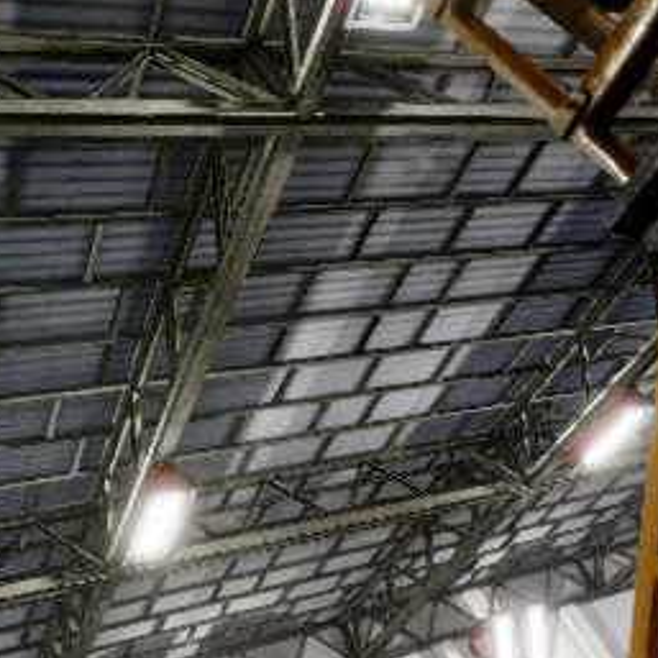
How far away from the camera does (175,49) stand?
257 inches

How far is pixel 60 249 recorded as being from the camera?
788 cm

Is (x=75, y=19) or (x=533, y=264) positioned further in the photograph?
(x=533, y=264)

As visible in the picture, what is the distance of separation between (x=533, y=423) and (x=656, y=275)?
447 centimetres

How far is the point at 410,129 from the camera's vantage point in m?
7.11

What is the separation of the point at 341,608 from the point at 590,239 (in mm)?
11892

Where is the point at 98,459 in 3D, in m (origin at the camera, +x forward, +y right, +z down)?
(11.22, -3.22, 1.78)

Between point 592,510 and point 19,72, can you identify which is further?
point 592,510

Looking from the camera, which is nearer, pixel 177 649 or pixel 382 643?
pixel 177 649

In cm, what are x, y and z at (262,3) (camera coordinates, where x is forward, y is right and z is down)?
(660, -56, -272)

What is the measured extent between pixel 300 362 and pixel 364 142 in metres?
3.77

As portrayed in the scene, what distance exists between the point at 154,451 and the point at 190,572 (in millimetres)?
6695

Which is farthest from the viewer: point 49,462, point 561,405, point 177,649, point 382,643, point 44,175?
point 382,643

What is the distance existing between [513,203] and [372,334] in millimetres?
2541

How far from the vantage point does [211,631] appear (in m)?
18.4

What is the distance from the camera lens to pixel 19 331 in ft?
28.0

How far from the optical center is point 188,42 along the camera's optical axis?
668 centimetres

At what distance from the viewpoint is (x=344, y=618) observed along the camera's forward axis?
2090 cm

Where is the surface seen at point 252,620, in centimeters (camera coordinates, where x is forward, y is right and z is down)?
(1894, -187, 624)

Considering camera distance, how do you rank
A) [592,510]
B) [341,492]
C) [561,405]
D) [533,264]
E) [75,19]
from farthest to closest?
1. [592,510]
2. [561,405]
3. [341,492]
4. [533,264]
5. [75,19]

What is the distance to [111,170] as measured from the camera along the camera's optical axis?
291 inches

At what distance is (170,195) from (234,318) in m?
2.45

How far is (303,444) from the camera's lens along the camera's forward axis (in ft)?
44.3
